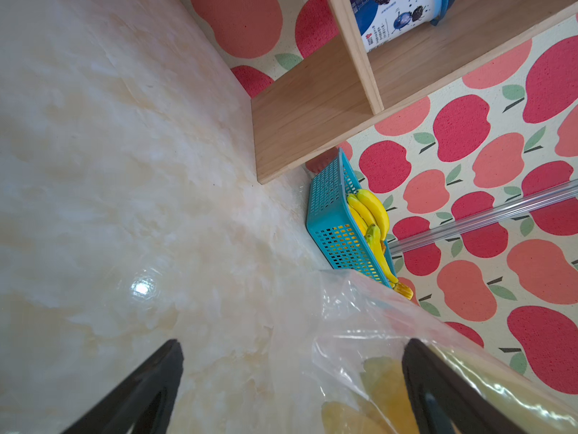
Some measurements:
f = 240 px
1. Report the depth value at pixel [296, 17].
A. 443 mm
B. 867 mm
A
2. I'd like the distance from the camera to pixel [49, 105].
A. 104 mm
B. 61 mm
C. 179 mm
C
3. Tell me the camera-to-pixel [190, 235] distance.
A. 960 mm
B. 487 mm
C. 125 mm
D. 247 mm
D
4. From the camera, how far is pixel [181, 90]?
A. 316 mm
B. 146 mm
A
